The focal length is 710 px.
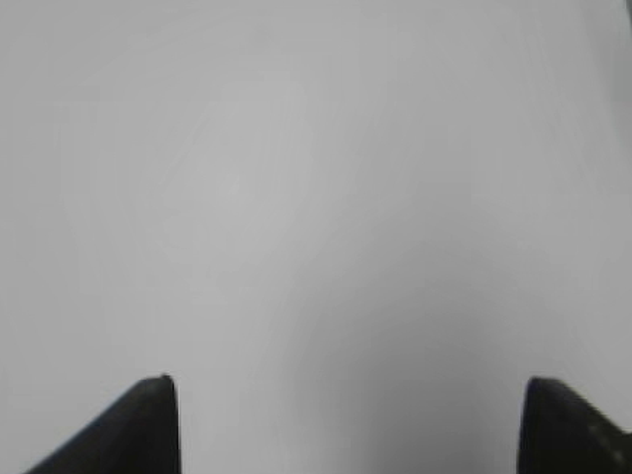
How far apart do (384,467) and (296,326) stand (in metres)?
0.078

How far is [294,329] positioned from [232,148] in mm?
96

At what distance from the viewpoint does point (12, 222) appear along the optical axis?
359 mm

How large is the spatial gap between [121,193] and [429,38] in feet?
0.574

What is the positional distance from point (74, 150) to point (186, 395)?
135mm

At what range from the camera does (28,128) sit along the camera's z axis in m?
0.365

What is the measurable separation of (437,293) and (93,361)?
17.0 cm

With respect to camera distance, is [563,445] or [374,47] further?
[374,47]

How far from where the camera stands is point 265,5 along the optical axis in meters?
0.370

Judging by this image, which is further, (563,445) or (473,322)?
(473,322)

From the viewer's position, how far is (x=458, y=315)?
1.134ft

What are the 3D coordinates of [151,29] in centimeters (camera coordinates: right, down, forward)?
(-8.4, -10.6, 37.0)

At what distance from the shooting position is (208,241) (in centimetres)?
35.5

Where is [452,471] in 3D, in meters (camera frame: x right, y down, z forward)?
(0.065, 0.111, 0.335)

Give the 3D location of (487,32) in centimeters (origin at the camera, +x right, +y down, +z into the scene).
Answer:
(8.8, -10.4, 36.4)

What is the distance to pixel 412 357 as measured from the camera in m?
0.344

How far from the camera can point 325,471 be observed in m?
0.338

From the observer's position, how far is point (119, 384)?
34.7 centimetres

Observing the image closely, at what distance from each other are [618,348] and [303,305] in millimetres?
153

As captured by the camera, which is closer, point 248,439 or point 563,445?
point 563,445

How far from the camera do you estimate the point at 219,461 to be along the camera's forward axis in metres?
0.340
